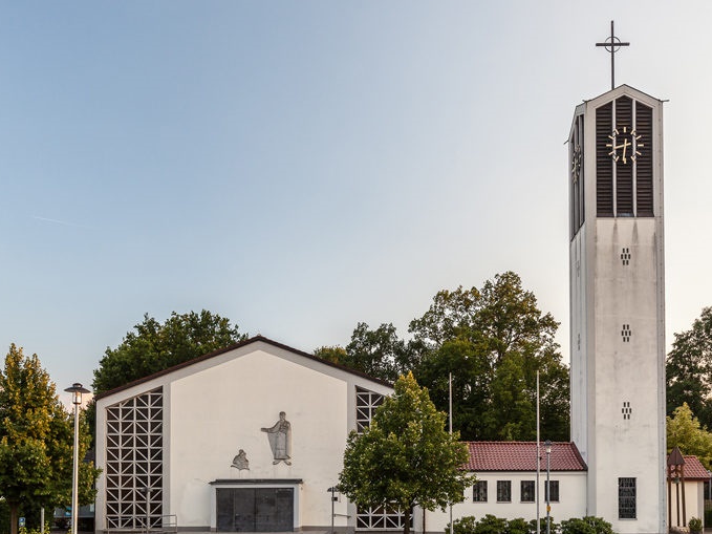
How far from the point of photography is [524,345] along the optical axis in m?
67.1

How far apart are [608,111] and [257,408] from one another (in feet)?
76.1

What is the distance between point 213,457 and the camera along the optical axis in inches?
1807

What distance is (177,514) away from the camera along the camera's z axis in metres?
45.1

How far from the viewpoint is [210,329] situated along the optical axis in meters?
73.0

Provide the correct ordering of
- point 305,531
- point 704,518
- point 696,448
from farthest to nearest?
point 696,448, point 704,518, point 305,531

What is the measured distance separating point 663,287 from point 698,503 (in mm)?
11622

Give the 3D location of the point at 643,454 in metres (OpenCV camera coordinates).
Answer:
(13.95, 9.12, 44.66)

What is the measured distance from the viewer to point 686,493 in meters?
46.9

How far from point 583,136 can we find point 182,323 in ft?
123

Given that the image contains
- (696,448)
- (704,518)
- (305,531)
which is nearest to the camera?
(305,531)

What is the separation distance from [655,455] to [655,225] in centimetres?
1130

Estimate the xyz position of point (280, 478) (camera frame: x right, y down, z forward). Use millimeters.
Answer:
(-3707, 10403, 45339)

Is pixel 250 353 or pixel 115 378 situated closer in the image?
pixel 250 353

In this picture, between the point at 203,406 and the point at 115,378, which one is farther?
the point at 115,378

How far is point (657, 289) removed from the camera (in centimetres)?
4536

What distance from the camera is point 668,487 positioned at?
46340 mm

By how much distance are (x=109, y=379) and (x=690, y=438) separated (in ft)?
139

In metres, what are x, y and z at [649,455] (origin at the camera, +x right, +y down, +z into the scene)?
(14.25, 9.16, 44.63)

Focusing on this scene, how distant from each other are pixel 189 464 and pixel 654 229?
84.7 feet

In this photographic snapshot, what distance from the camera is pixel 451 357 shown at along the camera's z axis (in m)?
65.2

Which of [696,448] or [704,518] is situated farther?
[696,448]

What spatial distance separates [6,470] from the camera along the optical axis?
3394 centimetres
